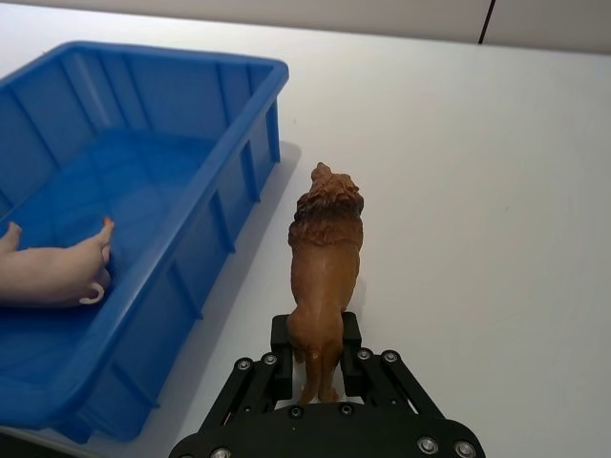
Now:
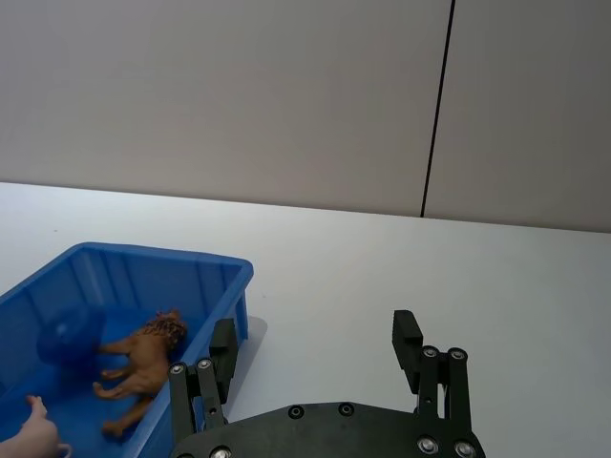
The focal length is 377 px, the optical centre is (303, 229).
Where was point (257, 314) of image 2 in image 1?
[289, 140]
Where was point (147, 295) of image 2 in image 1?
[159, 112]
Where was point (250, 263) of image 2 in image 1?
[284, 64]
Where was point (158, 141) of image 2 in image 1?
out of view
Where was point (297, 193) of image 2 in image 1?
[330, 12]
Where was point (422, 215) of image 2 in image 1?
[481, 41]
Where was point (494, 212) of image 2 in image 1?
[576, 37]
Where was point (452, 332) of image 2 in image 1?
[519, 164]
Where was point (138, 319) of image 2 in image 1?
[152, 141]
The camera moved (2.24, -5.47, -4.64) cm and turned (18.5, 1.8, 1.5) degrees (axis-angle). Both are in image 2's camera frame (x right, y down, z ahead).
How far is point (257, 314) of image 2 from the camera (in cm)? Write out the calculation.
In image 1: (289, 140)
Lens distortion: small
Without the rotation = (289, 140) rotated by (-18.5, -1.8, -1.5) degrees = (277, 264)
Shift in y = 264 - 314 = -50 px
Pixels from centre = 264 - 229 = 35 px
Depth = (focal length * move down - pixels from centre * move ahead) / shift = (377 * (-5.47) - 35 * (-4.64)) / (-50) = (-2062.19 - (-162.4)) / (-50) = -1899.79 / (-50) = 38.0 cm
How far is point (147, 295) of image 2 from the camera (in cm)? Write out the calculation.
In image 1: (159, 112)
Lens distortion: small
Without the rotation = (159, 112) rotated by (-18.5, -1.8, -1.5) degrees = (150, 240)
Shift in y = 240 - 295 = -55 px
Pixels from centre = 240 - 229 = 11 px
Depth = (focal length * move down - pixels from centre * move ahead) / shift = (377 * (-5.47) - 11 * (-4.64)) / (-55) = (-2062.19 - (-51.04)) / (-55) = -2011.15 / (-55) = 36.6 cm
